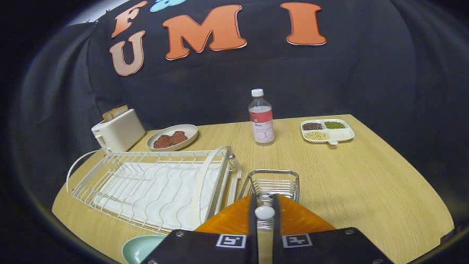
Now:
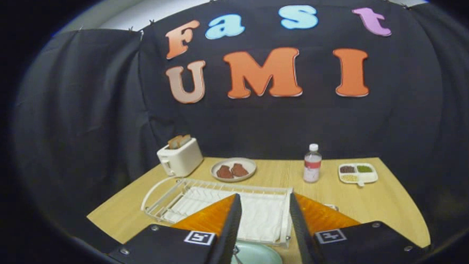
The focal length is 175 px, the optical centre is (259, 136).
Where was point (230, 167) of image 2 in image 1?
[170, 135]
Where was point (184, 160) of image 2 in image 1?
[118, 134]
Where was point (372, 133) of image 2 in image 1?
[337, 87]
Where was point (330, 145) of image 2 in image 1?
[287, 101]
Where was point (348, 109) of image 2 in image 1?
[304, 58]
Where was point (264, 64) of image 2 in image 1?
[203, 22]
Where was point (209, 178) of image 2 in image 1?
[143, 150]
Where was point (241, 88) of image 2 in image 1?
[179, 48]
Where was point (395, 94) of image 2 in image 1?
[360, 43]
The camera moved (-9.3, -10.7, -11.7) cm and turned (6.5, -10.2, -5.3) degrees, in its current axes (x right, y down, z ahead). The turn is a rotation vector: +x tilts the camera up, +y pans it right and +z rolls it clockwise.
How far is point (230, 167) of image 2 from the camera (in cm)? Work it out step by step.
Match in image 1: (170, 135)
Lens distortion: too large to triangulate
Depth ≈ 76.2 cm
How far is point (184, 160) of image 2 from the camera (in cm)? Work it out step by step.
Match in image 1: (118, 134)
Lens distortion: too large to triangulate
Depth ≈ 69.3 cm
